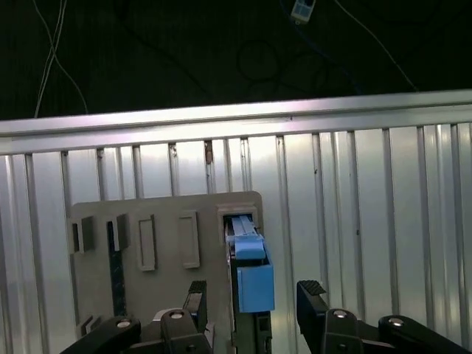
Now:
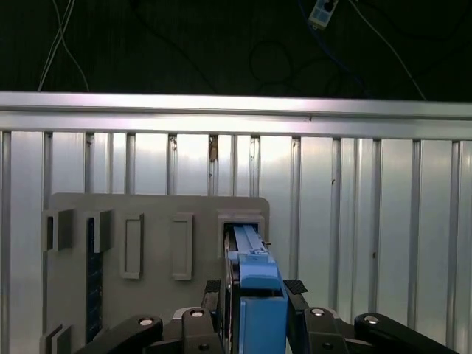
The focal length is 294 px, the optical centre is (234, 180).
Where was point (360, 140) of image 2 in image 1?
[336, 133]
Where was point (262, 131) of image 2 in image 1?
[249, 133]
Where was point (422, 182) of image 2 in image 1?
[393, 165]
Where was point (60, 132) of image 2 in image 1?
[74, 150]
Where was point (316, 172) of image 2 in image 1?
[300, 165]
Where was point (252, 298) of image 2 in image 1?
[246, 267]
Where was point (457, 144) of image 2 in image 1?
[421, 129]
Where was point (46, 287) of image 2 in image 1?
[75, 285]
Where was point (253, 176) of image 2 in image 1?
[245, 173]
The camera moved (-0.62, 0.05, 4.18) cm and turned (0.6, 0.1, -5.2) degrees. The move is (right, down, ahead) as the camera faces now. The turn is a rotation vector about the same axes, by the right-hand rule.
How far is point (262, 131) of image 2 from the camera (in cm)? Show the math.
Match in image 1: (249, 133)
Lens distortion: small
With the camera's turn undone = (249, 133) rotated by (-0.6, -0.1, 5.2) degrees = (253, 138)
Shift in x = 253 - 262 = -9 px, too small to triangulate
Depth ≈ 28.4 cm
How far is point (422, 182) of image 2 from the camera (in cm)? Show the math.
Match in image 1: (393, 165)
Lens distortion: small
With the camera's turn undone = (393, 165) rotated by (-0.6, -0.1, 5.2) degrees = (393, 183)
Shift in x = 393 - 422 = -29 px
Pixels from centre = 393 - 234 = 159 px
Depth = (focal length * move right - pixels from centre * move ahead) / shift = (294 * (-0.62) - 159 * 4.18) / (-29) = (-182.28 - 664.62) / (-29) = -846.9 / (-29) = 29.2 cm
